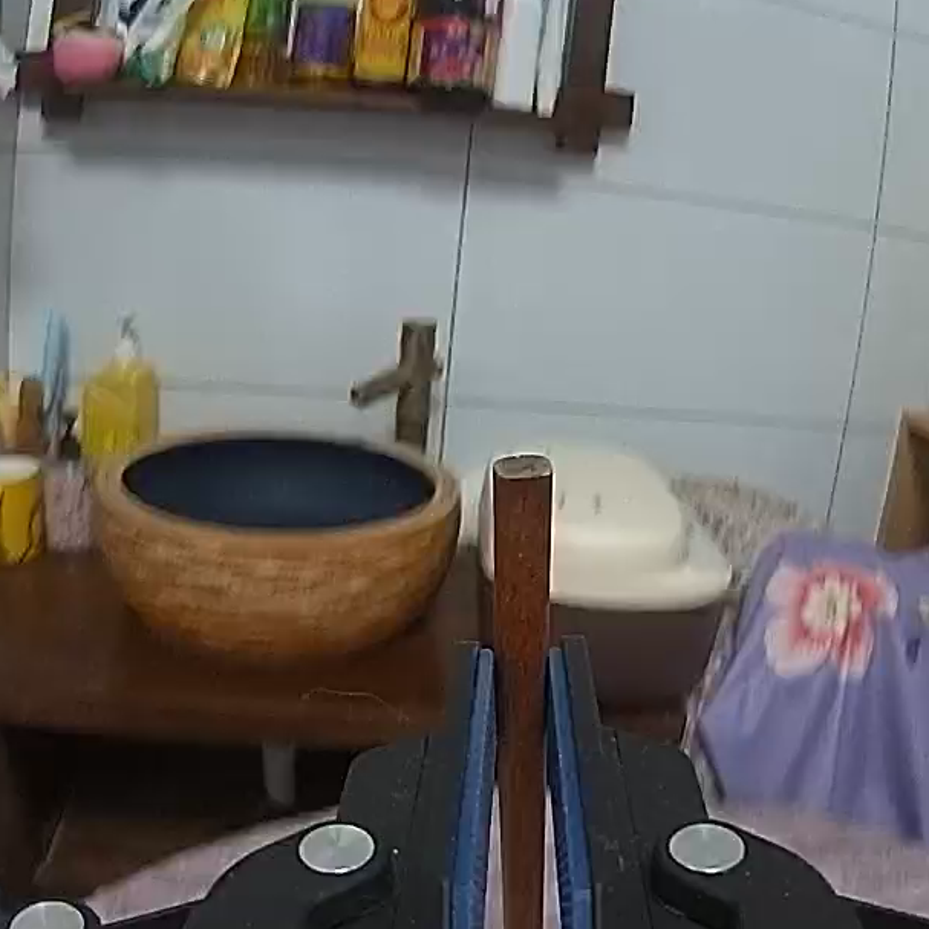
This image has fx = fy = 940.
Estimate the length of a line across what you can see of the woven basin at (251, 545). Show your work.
Physical size ≈ 34.1 cm
Opposite edges: (101, 547), (453, 547)
Size in pixels = 453 - 101 = 352 px
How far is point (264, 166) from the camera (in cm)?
111.8
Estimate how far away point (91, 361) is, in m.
1.13
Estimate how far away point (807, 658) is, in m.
0.87
